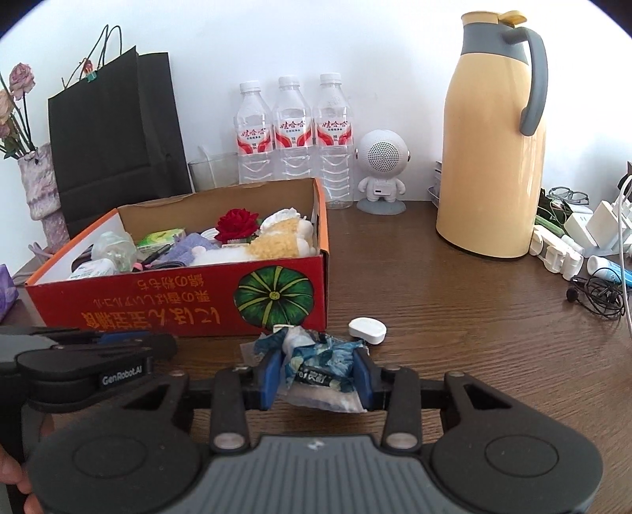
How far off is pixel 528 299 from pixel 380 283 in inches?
6.35

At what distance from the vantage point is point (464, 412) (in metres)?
0.064

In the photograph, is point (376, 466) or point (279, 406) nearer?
point (376, 466)

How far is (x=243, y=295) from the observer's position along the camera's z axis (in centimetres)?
20.5

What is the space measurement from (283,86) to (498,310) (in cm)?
42.2

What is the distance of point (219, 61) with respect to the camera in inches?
14.61

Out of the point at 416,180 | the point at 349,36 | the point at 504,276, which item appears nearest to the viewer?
the point at 504,276

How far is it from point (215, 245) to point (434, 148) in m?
0.403

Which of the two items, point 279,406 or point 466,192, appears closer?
point 279,406

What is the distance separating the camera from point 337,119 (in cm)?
39.0

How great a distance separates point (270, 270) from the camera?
19.4cm

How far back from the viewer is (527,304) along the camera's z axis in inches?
9.47

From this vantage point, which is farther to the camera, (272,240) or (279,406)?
(272,240)

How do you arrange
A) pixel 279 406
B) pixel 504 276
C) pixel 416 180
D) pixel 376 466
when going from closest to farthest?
pixel 376 466, pixel 279 406, pixel 504 276, pixel 416 180

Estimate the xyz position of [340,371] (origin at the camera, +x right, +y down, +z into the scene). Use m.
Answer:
(0.010, 0.039, 0.129)

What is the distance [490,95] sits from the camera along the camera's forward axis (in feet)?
0.744

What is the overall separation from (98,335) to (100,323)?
0.071 metres

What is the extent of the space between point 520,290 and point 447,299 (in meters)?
0.094

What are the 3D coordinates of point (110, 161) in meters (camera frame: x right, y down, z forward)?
(-0.336, -0.200, 0.358)

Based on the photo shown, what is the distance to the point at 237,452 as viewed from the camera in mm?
53

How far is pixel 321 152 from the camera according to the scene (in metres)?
0.420

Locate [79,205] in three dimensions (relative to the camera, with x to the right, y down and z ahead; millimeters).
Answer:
(-440, -146, 397)

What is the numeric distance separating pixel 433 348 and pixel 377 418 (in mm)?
77
